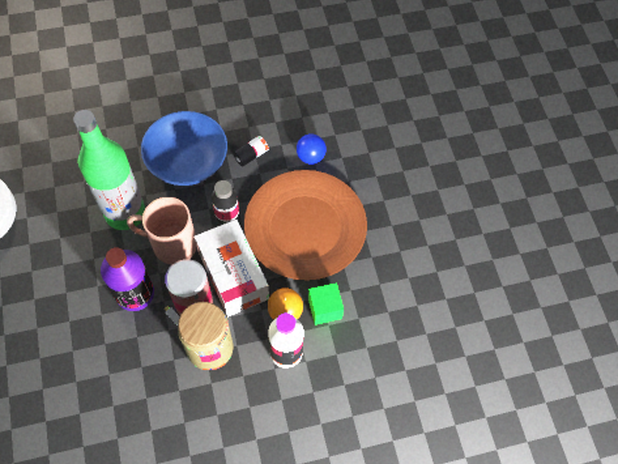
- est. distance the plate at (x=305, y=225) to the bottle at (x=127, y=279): 0.35 m
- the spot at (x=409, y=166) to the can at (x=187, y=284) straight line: 0.51 m
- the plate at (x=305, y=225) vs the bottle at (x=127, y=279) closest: the bottle
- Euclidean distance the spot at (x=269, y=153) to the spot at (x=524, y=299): 0.56 m
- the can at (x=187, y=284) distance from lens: 1.17 m
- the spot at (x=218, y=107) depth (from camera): 1.47 m
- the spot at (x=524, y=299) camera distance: 1.31 m
